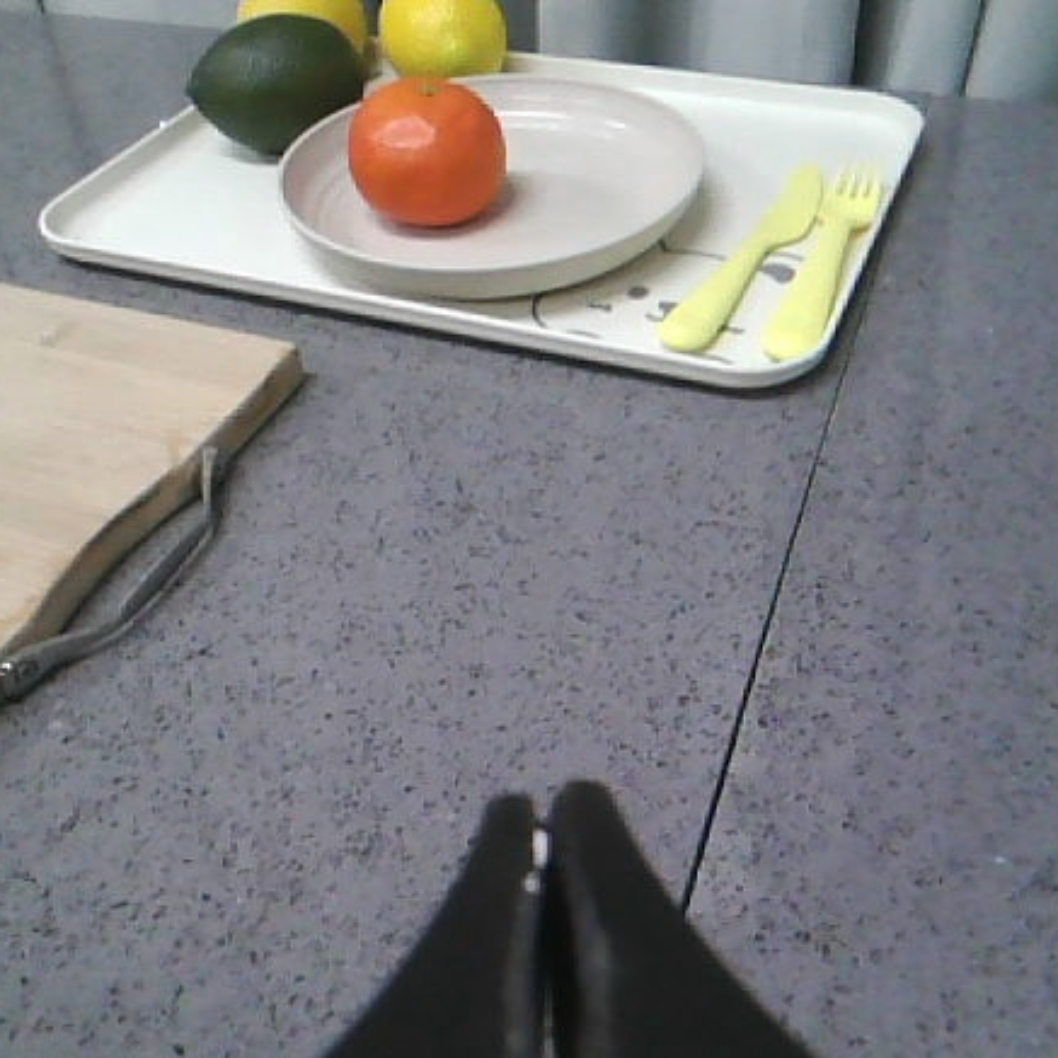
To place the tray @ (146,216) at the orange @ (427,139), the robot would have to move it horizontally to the right in the image.
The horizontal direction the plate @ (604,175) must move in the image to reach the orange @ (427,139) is left.
